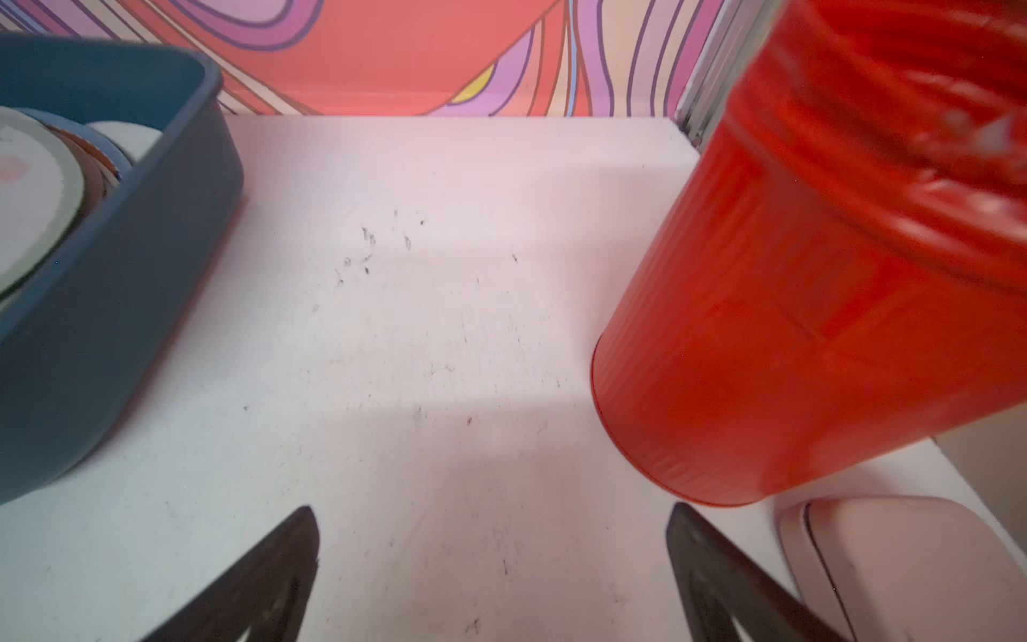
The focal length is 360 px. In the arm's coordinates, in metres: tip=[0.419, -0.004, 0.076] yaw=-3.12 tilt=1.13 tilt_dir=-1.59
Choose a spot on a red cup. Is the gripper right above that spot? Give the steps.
Red cup: pixel (805, 306)
Going straight down, the gripper lands at: (483, 559)
Offset right in the image ≈ 0.070 m
Offset up in the image ≈ 0.038 m
Image right, in the arm's axes = (cos(yaw), sin(yaw)) = (cos(-3.12), sin(-3.12)) = (-1.000, -0.022)
Image up, in the arm's axes = (-sin(yaw), cos(yaw)) = (0.022, -1.000)
Move = offset right × image right + offset up × image up = 0.070 × (-1.000, -0.022) + 0.038 × (0.022, -1.000) = (-0.069, -0.040) m
Target = tip + move = (0.419, -0.004) + (-0.069, -0.040) = (0.350, -0.044) m
Distance to move = √((-0.069)² + (-0.040)²) = 0.080 m
Lined up (within 0.02 m)? 0.080 ≥ 0.02, so no
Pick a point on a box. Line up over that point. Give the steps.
Box: pixel (111, 334)
Going straight down, the gripper lands at: (483, 559)
Offset right in the image ≈ -0.159 m
Offset up in the image ≈ 0.067 m
Image right, in the arm's axes = (cos(yaw), sin(yaw)) = (cos(-3.12), sin(-3.12)) = (-1.000, -0.022)
Image up, in the arm's axes = (-sin(yaw), cos(yaw)) = (0.022, -1.000)
Move = offset right × image right + offset up × image up = -0.159 × (-1.000, -0.022) + 0.067 × (0.022, -1.000) = (0.160, -0.064) m
Target = tip + move = (0.419, -0.004) + (0.160, -0.064) = (0.579, -0.068) m
Distance to move = √(0.160² + (-0.064)²) = 0.172 m
Already lined up (within 0.02 m)? 0.172 ≥ 0.02, so no
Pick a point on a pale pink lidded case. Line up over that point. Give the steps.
Pale pink lidded case: pixel (901, 567)
Going straight down, the gripper lands at: (483, 559)
Offset right in the image ≈ 0.155 m
Offset up in the image ≈ -0.002 m
Image right, in the arm's axes = (cos(yaw), sin(yaw)) = (cos(-3.12), sin(-3.12)) = (-1.000, -0.022)
Image up, in the arm's axes = (-sin(yaw), cos(yaw)) = (0.022, -1.000)
Move = offset right × image right + offset up × image up = 0.155 × (-1.000, -0.022) + (-0.002) × (0.022, -1.000) = (-0.155, -0.001) m
Target = tip + move = (0.419, -0.004) + (-0.155, -0.001) = (0.264, -0.005) m
Distance to move = √((-0.155)² + (-0.001)²) = 0.155 m
Already lined up (within 0.02 m)? 0.155 ≥ 0.02, so no
